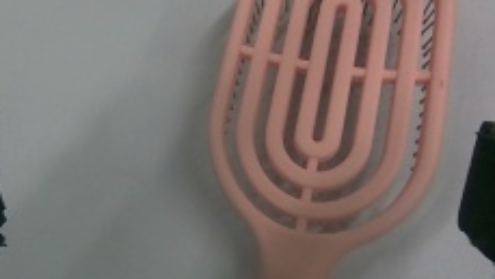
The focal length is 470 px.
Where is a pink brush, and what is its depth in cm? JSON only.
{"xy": [329, 107], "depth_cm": 15.4}
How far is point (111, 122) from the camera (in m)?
0.21
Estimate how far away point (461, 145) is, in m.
0.17
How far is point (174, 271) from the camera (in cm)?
18.1
